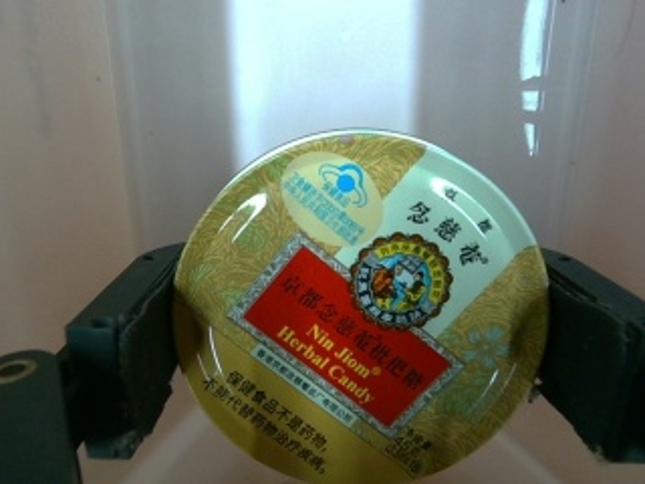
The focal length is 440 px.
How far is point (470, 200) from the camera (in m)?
0.066
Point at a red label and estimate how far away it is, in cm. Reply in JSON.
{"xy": [379, 366], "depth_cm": 7.1}
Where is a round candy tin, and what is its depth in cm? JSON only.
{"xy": [361, 301], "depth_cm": 6.9}
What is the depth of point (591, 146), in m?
0.134
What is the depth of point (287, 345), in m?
0.071
